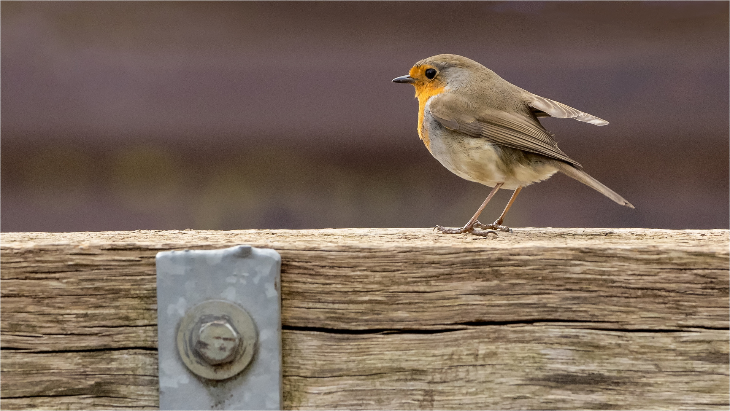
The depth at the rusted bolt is 38 cm.
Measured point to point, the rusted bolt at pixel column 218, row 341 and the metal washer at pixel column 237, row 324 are 1 cm apart.
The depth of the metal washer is 39 cm.
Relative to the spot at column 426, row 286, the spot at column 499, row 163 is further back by 18 cm.
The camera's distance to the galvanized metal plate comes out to 39 cm.
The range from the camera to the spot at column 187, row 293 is 39 cm.
